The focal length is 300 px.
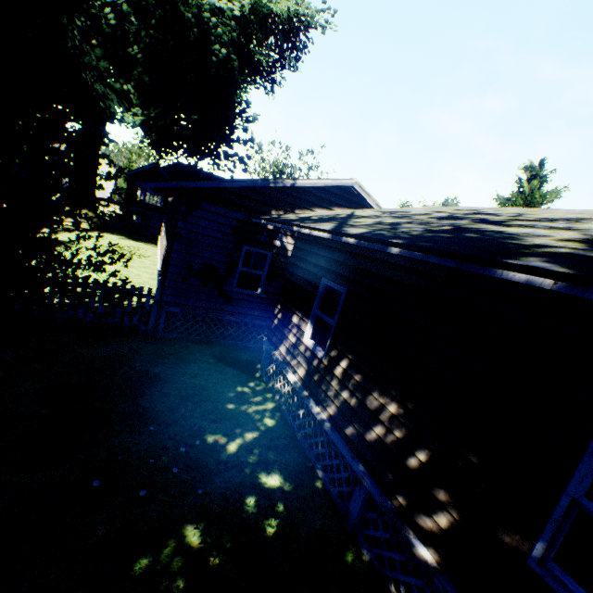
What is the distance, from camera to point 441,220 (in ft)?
18.0

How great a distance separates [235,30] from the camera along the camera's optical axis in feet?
60.6

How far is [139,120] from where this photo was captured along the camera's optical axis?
20641 millimetres

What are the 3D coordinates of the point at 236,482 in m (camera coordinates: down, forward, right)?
(3.19, 5.09, -1.03)

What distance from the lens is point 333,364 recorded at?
593 cm

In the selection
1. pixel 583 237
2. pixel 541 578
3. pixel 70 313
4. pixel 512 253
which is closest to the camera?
pixel 512 253

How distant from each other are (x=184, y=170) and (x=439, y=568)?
4933 cm

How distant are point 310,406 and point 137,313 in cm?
621

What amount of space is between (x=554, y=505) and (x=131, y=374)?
7735 millimetres

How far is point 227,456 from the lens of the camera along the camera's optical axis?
5.59m

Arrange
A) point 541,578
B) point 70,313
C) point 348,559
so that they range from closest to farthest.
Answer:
point 541,578 < point 348,559 < point 70,313

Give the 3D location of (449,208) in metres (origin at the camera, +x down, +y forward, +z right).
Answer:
(-2.89, 9.68, 5.01)

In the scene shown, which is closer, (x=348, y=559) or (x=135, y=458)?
(x=348, y=559)

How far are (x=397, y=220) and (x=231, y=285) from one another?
6.18 m

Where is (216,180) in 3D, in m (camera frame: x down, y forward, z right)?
(-3.28, 8.37, -2.26)

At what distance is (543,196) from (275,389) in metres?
21.4

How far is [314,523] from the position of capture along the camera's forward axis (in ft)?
15.6

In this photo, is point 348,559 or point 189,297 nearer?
point 348,559

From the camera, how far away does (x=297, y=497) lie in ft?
16.9

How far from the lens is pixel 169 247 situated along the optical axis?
10.8 metres

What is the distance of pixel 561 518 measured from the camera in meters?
2.64

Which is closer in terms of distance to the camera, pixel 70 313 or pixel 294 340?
pixel 294 340

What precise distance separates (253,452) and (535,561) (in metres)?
4.43
